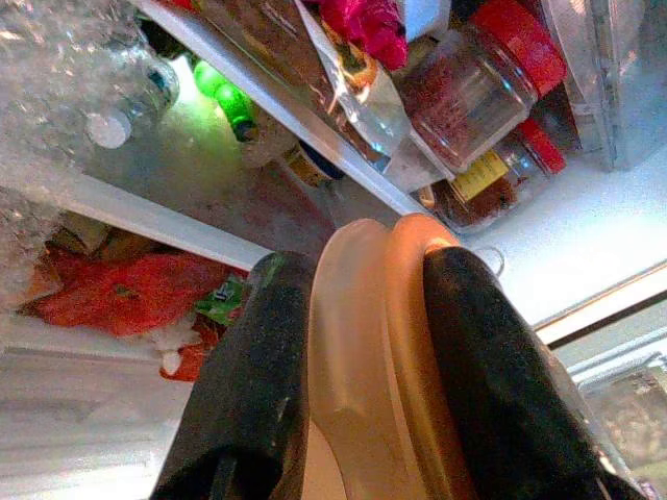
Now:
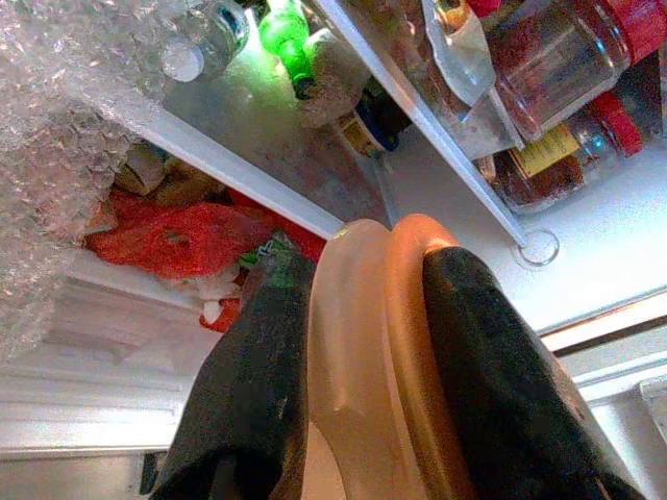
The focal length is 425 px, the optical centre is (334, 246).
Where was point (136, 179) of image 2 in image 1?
[75, 240]
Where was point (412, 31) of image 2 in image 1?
[321, 99]
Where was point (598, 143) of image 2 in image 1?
[526, 164]
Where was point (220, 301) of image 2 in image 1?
[179, 350]
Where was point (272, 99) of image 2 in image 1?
[212, 144]
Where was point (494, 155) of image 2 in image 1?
[431, 185]
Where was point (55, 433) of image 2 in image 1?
out of view
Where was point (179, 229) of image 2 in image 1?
[128, 284]
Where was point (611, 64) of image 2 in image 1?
[519, 100]
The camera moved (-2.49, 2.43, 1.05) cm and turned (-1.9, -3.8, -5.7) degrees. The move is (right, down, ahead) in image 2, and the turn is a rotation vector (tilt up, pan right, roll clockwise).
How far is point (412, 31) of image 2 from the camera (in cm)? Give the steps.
In image 1: (321, 99)
Lens distortion: small
With the camera's turn undone = (321, 99) rotated by (1.9, 3.8, 5.7) degrees = (365, 84)
Parallax in y = 84 − 31 = 53 px
Pixels from centre = 84 − 246 = -162 px
Depth = (focal length × move down − pixels from centre × move ahead) / parallax = (425 × 2.43 − (-162) × 1.05) / 53 = (1032.75 − (-170.1)) / 53 = 1202.85 / 53 = 22.7 cm
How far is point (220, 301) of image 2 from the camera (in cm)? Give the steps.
In image 1: (179, 350)
Lens distortion: small
With the camera's turn undone = (179, 350) rotated by (1.9, 3.8, 5.7) degrees = (203, 319)
Parallax in y = 319 − 301 = 18 px
Pixels from centre = 319 − 246 = 73 px
Depth = (focal length × move down − pixels from centre × move ahead) / parallax = (425 × 2.43 − 73 × 1.05) / 18 = (1032.75 − 76.65) / 18 = 956.1 / 18 = 53.1 cm
